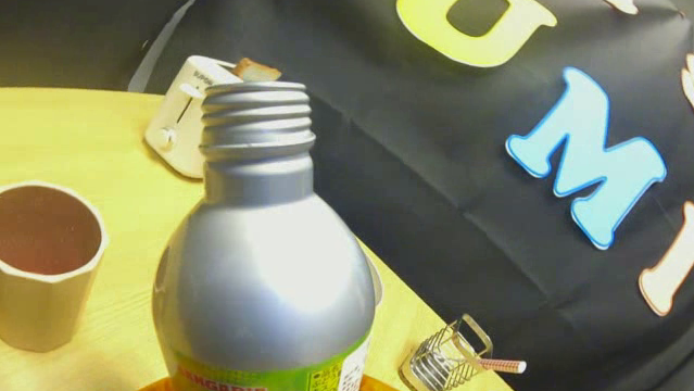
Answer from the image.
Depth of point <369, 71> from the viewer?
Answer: About 74.7 centimetres.
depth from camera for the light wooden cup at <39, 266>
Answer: About 19.3 centimetres.
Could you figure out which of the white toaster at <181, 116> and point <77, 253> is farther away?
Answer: The white toaster at <181, 116>.
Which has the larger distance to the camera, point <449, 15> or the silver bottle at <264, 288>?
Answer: Point <449, 15>.
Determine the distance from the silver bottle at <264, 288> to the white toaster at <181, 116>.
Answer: About 43.6 centimetres.
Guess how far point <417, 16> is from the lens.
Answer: About 70.5 centimetres.
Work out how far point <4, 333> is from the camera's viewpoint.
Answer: About 13.8 centimetres.
